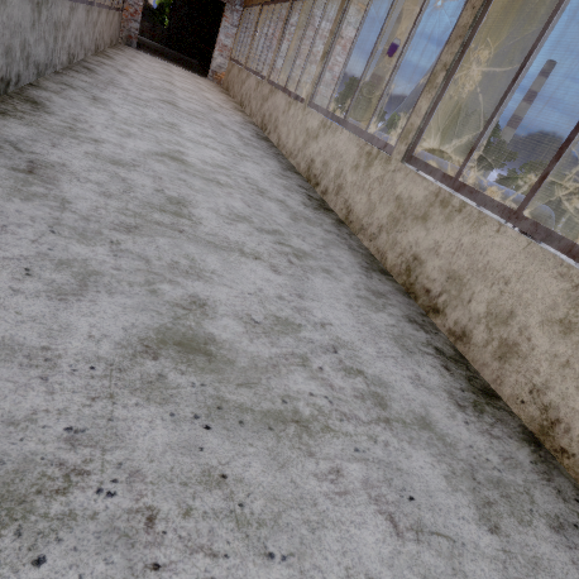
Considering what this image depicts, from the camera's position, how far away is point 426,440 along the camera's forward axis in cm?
176

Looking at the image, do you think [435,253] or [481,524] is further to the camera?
[435,253]

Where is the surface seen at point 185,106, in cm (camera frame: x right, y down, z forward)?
(-185, -315, 745)

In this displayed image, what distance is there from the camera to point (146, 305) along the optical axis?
1824 mm

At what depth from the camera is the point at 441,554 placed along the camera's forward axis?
125 centimetres

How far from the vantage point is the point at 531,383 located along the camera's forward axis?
2270mm

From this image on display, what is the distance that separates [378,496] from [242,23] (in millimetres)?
16116

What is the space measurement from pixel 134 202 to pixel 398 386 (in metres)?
2.09

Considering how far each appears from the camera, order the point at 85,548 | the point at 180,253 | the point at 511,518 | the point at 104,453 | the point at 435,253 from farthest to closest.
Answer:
1. the point at 435,253
2. the point at 180,253
3. the point at 511,518
4. the point at 104,453
5. the point at 85,548

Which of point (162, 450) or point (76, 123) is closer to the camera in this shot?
point (162, 450)

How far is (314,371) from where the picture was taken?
1888 millimetres

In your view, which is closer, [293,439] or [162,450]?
[162,450]

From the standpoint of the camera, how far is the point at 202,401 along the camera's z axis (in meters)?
1.44

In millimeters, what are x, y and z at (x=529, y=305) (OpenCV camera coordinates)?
(1395, 107, 2416)

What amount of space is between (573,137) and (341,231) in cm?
211

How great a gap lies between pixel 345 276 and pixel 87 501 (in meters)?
2.49

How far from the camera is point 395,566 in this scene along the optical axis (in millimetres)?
1147

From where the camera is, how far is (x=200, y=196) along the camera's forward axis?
348cm

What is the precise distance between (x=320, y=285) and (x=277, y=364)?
3.64 feet

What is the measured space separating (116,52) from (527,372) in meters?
12.1

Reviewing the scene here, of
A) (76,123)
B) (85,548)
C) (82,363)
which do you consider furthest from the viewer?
(76,123)

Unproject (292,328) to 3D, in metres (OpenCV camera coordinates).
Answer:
(0.01, 0.22, 2.16)

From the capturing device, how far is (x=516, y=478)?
1.77m
